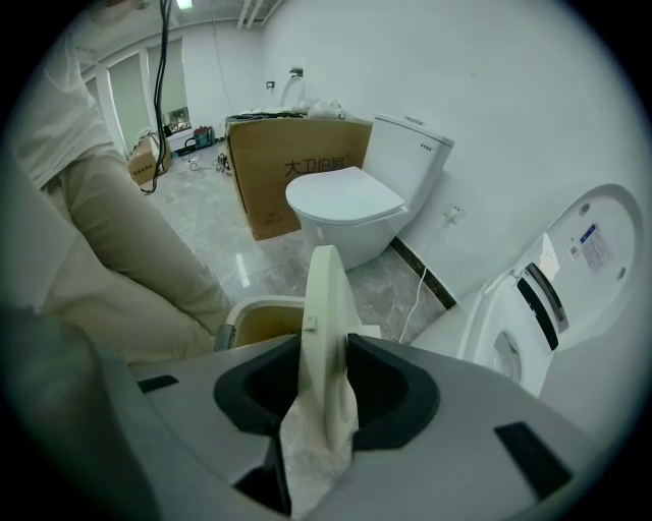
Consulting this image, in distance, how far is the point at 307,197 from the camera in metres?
0.52

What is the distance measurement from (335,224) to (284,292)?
0.46 metres

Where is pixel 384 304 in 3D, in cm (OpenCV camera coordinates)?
(29.9, 23.5, 74.5)

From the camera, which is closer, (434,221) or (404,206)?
(404,206)

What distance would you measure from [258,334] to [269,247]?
62.6 centimetres

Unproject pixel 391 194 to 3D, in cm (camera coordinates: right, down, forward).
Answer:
(26.4, -26.1, 56.9)

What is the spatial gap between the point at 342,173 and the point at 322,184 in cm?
15.3

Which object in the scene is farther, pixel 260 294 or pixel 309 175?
pixel 260 294

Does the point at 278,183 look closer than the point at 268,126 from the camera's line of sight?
No

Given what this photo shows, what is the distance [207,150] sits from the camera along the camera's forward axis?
2173mm

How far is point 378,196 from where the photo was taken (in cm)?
55.4

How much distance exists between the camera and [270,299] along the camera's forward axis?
30.1 cm

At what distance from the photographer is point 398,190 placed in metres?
0.59

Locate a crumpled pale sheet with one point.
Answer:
[311,449]

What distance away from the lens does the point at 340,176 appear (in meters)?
0.63

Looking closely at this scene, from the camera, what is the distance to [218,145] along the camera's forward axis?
234.9 centimetres

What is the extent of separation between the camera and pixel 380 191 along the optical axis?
57.5 cm

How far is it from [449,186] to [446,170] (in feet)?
0.25
